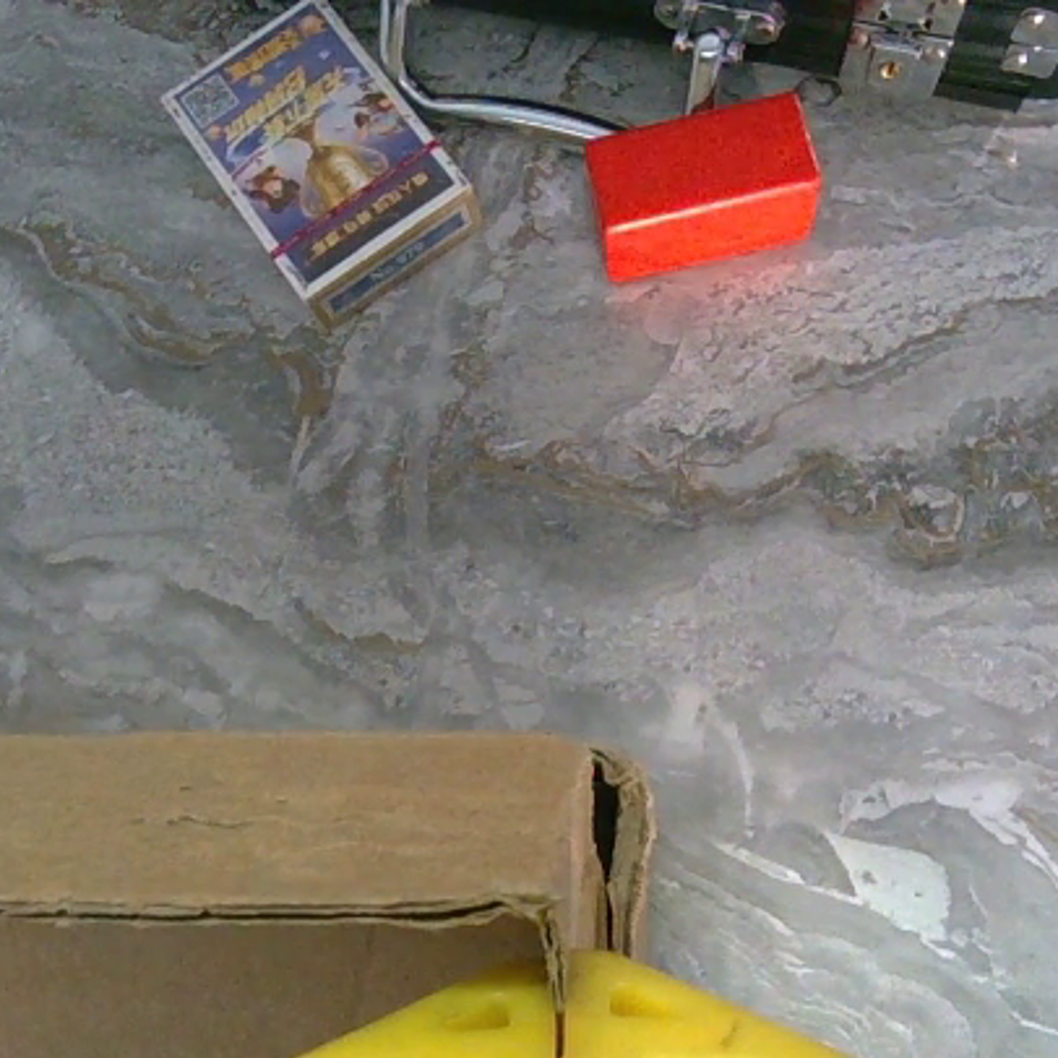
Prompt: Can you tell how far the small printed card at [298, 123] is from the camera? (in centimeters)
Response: Roughly 30.5 cm.

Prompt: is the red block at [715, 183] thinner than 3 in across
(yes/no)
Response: Yes.

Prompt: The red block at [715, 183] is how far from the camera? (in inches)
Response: I'd estimate 10.8 in.

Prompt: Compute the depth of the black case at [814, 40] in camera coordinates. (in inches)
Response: That's 11.3 in.

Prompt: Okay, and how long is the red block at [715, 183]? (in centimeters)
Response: Around 6.1 cm long.

